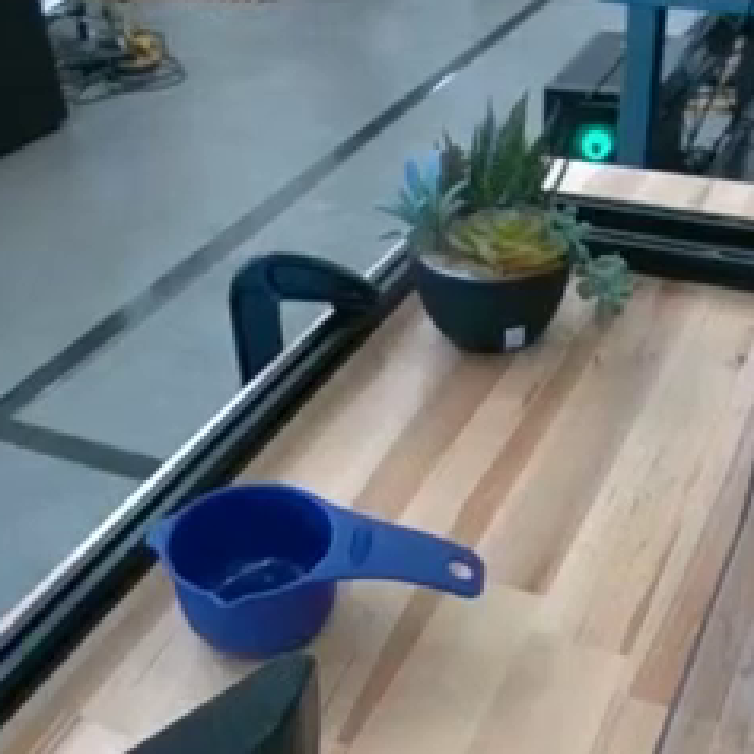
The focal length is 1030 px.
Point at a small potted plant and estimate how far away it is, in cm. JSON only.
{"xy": [494, 237], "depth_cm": 60.8}
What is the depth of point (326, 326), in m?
0.653
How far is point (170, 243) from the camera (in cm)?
291.9
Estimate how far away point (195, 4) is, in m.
4.948
